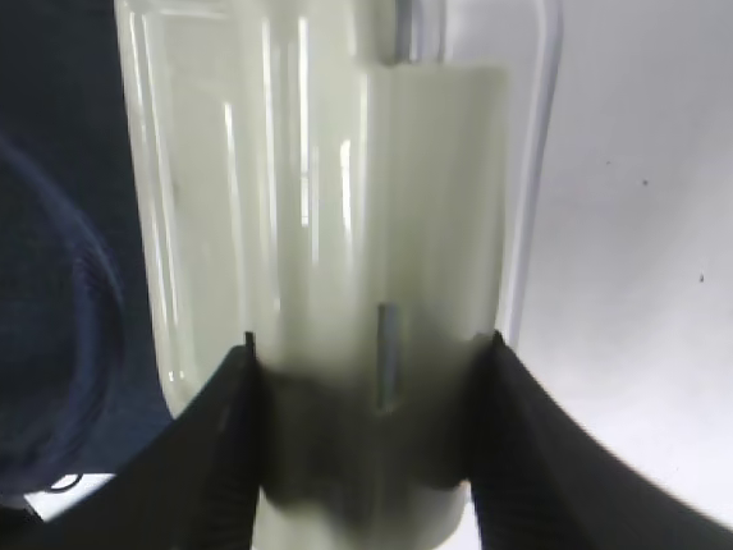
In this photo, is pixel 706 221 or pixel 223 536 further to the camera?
pixel 706 221

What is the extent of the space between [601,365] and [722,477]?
0.155ft

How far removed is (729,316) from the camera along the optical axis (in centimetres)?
19.1

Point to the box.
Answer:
(319, 163)

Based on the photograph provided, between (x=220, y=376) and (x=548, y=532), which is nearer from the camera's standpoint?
(x=548, y=532)

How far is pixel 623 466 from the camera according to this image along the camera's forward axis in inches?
3.11

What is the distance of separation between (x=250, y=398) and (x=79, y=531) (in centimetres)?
3.5

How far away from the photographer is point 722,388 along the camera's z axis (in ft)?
0.63

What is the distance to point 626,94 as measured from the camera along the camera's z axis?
0.704 feet

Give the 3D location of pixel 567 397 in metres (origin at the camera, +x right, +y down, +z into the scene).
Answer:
(0.071, 0.043, 0.224)

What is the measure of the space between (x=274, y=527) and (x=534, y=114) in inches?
7.17

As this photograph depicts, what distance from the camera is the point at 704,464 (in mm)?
194

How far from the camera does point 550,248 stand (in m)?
0.23

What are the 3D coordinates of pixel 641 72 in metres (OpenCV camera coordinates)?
(0.093, -0.069, 0.211)

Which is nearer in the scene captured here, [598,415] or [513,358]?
[513,358]

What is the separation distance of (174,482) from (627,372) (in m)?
0.17

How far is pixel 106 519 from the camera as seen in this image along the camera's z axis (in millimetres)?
68

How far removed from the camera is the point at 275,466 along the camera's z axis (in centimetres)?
10.7
